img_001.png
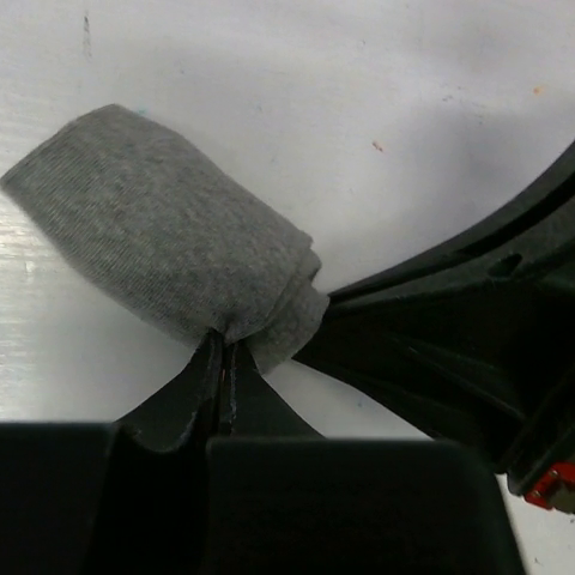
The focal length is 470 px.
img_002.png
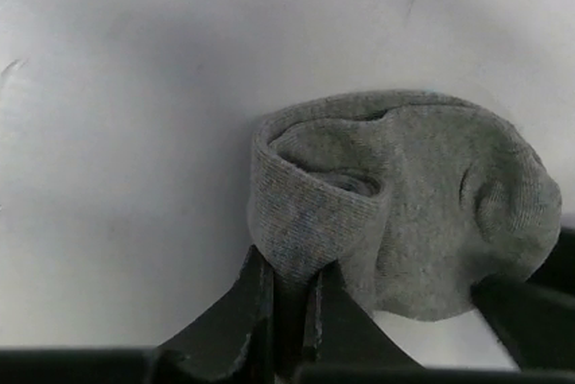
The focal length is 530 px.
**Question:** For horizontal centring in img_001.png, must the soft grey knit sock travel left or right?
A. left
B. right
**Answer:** B

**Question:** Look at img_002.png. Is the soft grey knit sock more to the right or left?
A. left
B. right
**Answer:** B

